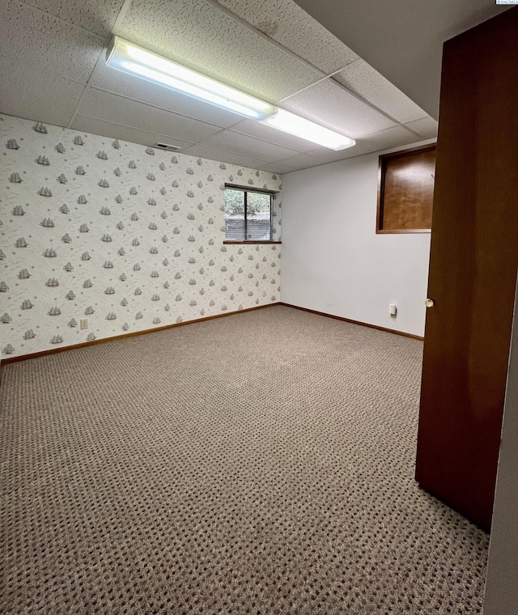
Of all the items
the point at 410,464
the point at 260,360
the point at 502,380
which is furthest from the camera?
the point at 260,360

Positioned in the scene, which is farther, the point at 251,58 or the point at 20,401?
the point at 20,401

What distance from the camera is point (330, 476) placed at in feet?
5.16

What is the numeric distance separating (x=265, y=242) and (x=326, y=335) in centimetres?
212

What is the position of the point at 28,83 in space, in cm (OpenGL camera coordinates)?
(-172, 168, -222)

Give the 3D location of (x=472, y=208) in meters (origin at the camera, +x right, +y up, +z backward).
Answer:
(0.86, 0.40, -1.19)

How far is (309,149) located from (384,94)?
4.84ft

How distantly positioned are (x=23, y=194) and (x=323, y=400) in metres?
3.43

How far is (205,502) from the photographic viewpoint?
4.66 feet

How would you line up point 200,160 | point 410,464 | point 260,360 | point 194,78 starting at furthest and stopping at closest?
point 200,160 → point 260,360 → point 194,78 → point 410,464

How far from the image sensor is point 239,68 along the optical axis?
2.01 metres

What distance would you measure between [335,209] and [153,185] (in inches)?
102

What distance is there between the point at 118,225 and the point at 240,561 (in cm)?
351

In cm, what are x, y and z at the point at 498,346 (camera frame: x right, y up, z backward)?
(92, -15, -115)

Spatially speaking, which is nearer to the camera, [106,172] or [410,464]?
[410,464]

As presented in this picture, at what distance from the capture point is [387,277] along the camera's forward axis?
3.94 metres

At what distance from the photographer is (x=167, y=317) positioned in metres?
4.18

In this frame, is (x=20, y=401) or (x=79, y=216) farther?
(x=79, y=216)

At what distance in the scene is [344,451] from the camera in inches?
69.4

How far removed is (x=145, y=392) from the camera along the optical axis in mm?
2443

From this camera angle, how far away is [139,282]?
3.84 m

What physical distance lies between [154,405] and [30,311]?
1931mm

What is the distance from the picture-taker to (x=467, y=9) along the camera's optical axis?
1.10 m
